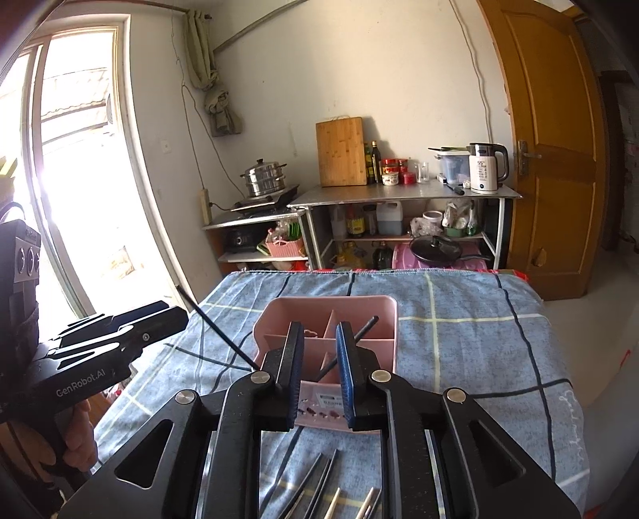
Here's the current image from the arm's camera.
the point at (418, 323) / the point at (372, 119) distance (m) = 1.4
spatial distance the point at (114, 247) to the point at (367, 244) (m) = 3.8
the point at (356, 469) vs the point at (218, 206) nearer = point at (356, 469)
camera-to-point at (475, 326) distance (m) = 0.3
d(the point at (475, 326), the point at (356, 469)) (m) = 0.3
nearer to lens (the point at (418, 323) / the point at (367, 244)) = point at (418, 323)
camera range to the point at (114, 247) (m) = 2.9
